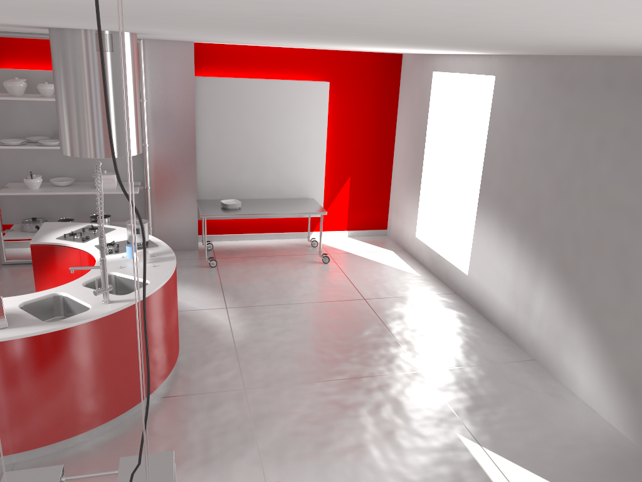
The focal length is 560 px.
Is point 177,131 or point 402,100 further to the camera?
point 402,100

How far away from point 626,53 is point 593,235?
1401 mm

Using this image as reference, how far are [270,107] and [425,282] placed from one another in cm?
293

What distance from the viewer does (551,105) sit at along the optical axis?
4668mm

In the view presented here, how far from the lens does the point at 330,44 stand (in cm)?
494

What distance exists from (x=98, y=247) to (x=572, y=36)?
390cm

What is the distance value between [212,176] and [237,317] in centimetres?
235

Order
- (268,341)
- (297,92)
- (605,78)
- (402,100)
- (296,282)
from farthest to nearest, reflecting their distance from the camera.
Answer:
(402,100), (297,92), (296,282), (268,341), (605,78)

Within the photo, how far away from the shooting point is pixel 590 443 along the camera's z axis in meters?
3.91

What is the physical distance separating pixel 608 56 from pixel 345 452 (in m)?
3.37

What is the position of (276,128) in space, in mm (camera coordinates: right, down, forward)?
(-579, -1452, 7176)

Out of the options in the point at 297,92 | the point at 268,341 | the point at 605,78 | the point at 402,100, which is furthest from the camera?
the point at 402,100

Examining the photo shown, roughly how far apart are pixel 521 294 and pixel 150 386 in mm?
3342

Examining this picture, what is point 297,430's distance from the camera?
3.89 meters

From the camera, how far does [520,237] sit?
203 inches

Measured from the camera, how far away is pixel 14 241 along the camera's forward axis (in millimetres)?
7083

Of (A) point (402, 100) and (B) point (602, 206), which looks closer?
(B) point (602, 206)

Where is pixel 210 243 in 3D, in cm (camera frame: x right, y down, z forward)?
(-146, 4, 734)

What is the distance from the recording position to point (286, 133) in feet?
23.7

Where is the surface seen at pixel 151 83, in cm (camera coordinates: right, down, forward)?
(-200, -186, 657)

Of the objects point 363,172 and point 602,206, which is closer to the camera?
point 602,206

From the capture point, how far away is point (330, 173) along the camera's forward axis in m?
7.87

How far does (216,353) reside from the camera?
485 centimetres
